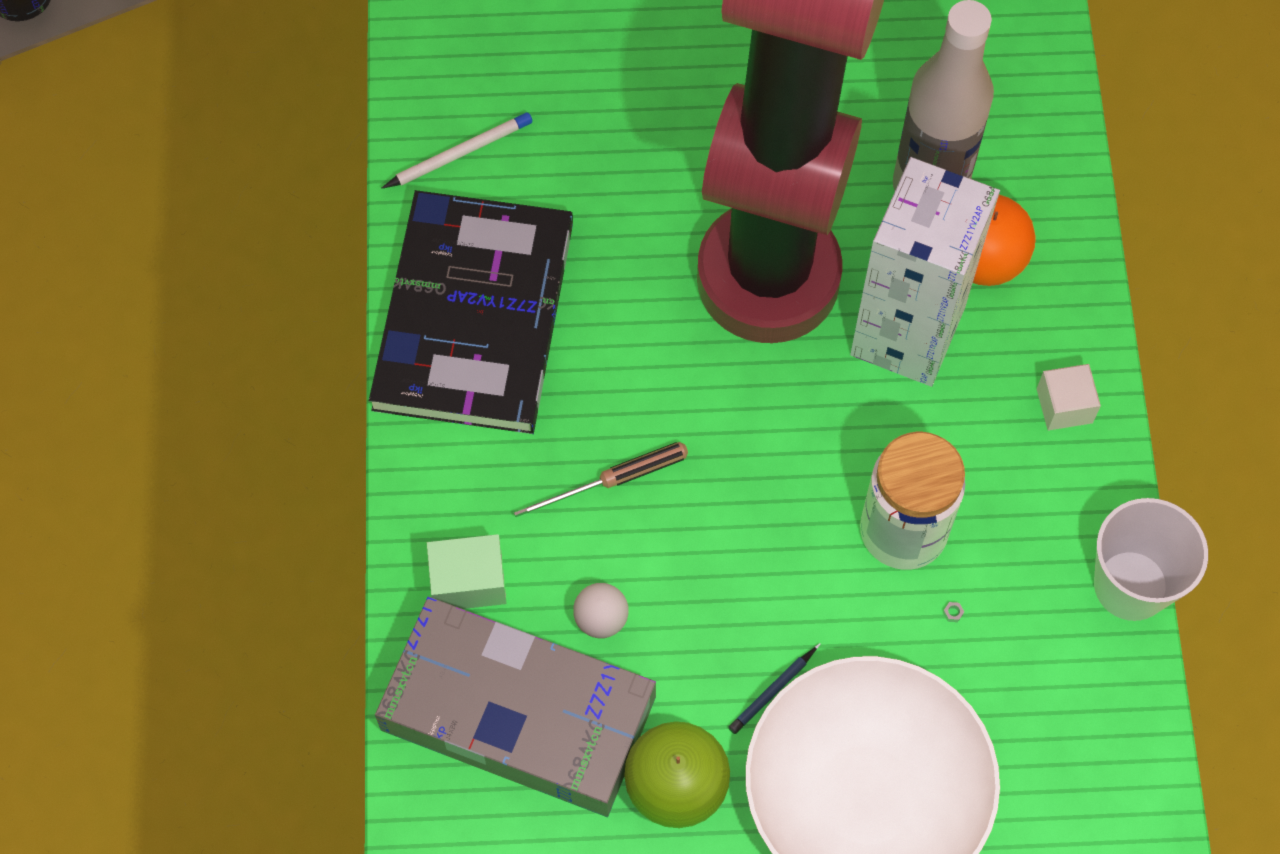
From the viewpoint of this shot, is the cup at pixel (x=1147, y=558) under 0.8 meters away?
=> no
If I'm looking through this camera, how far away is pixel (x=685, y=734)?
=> 1.55 meters
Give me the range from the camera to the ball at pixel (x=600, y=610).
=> 1.61 meters
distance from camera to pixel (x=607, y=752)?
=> 1.57 meters
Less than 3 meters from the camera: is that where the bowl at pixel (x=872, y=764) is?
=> yes
